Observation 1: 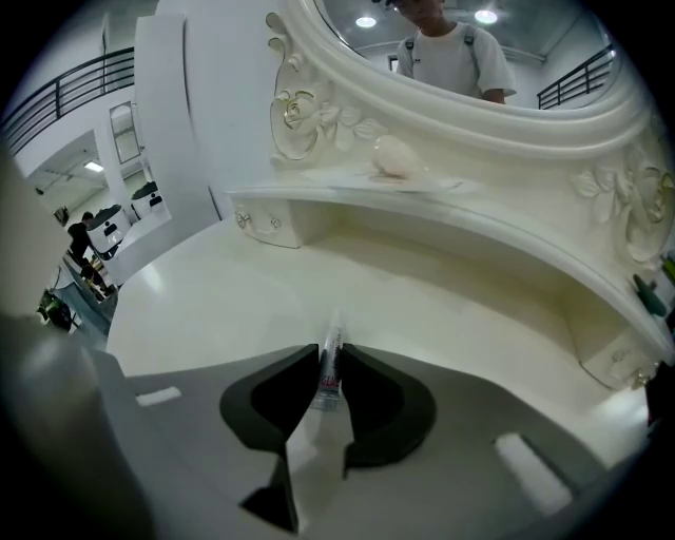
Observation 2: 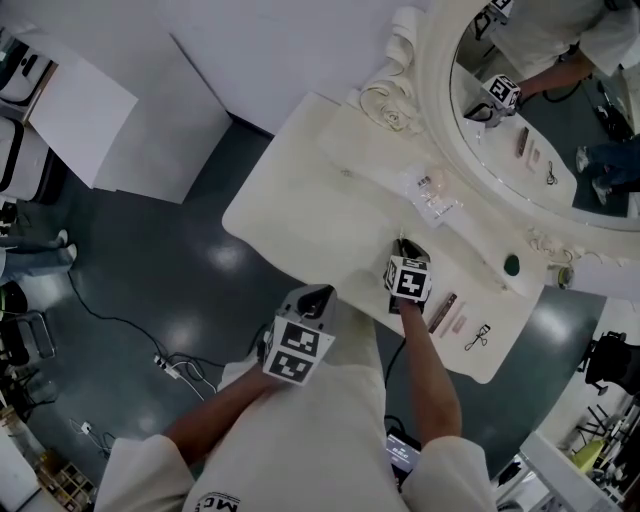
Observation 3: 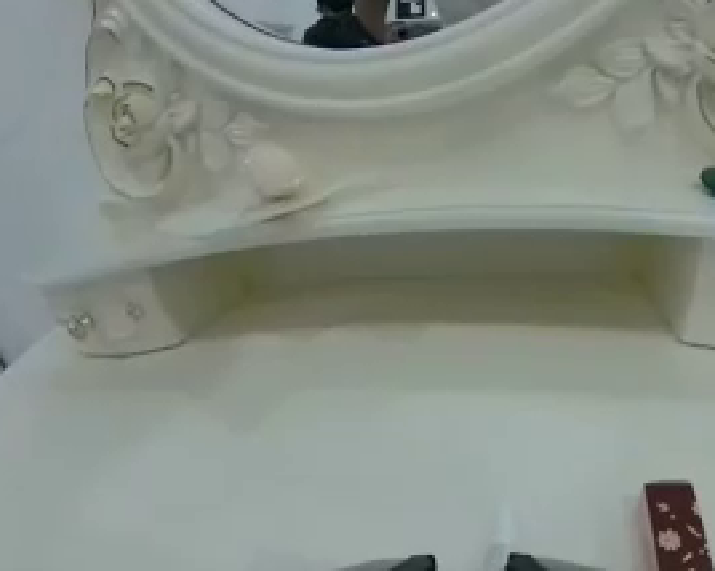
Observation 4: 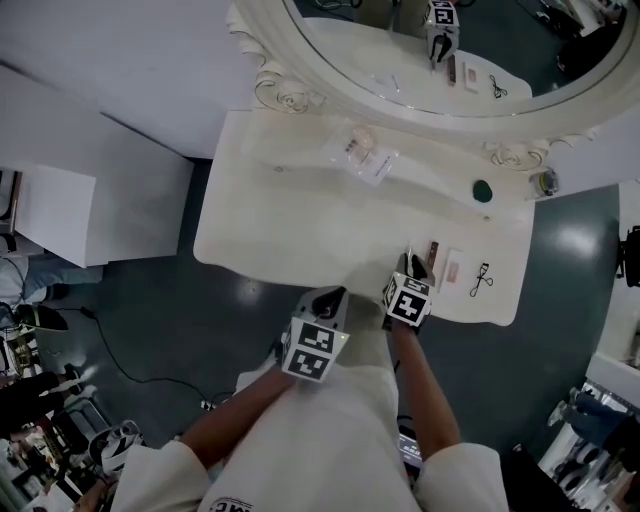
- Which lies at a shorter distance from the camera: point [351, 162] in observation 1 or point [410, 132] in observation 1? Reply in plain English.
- Of point [351, 162] in observation 1 and point [410, 132] in observation 1, the shallower in depth is point [410, 132] in observation 1.
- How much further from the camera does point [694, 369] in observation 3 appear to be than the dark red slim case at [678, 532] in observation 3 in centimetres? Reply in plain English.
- The camera's distance to point [694, 369] in observation 3 is greater than its distance to the dark red slim case at [678, 532] in observation 3 by 8.3 cm.
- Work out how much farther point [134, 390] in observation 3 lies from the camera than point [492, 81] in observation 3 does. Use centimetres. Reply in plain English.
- The range offset of point [134, 390] in observation 3 beyond point [492, 81] in observation 3 is 4.2 cm.
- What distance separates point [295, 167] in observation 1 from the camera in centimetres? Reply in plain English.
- Measured from the camera, point [295, 167] in observation 1 is 25.9 cm away.
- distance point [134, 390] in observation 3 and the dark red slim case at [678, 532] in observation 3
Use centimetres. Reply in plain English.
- The 3D distance between point [134, 390] in observation 3 and the dark red slim case at [678, 532] in observation 3 comes to 35.0 cm.
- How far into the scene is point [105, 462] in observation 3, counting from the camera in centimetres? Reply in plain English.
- Relative to the camera, point [105, 462] in observation 3 sits at a depth of 23.4 cm.
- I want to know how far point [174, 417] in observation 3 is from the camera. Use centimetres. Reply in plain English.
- Point [174, 417] in observation 3 is at a depth of 25.8 cm.
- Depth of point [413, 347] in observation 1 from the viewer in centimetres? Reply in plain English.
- In camera coordinates, point [413, 347] in observation 1 has a depth of 10.6 cm.
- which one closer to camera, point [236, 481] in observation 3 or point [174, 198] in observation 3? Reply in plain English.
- Of point [236, 481] in observation 3 and point [174, 198] in observation 3, the one in front from the camera's view is point [236, 481] in observation 3.
